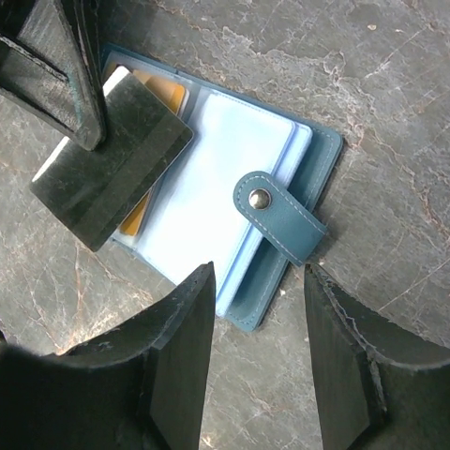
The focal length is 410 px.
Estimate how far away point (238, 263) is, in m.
0.184
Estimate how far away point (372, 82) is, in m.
0.181
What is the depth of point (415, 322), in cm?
17.3
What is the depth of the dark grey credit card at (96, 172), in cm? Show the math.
Actual size ~ 8.4 cm
Edges: (58, 218), (158, 99)
Size in the image = sqrt((158 - 58)**2 + (218 - 99)**2) = 155 px
Distance = focal length * actual size / size in the image = 410 * 8.4 / 155 = 22.2 cm
